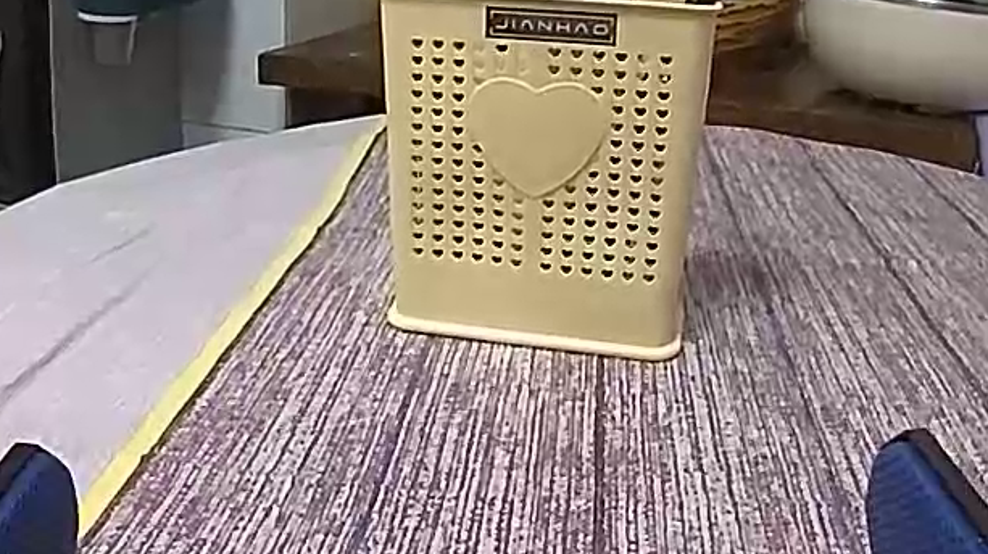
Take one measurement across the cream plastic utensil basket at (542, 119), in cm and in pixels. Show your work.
Real size ~ 13.0 cm
Edge pixels: (389, 157), (694, 175)
Size in the image = sqrt((694 - 389)**2 + (175 - 157)**2) = 306 px
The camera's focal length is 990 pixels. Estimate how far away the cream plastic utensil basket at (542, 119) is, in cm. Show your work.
Depth = focal length * real size / size in the image = 990 * 13.0 / 306 = 42.1 cm
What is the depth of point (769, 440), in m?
0.36
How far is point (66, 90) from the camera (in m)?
1.07
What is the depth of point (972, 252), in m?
0.55
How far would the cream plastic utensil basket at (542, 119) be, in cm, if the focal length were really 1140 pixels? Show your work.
Depth = focal length * real size / size in the image = 1140 * 13.0 / 306 = 48.4 cm
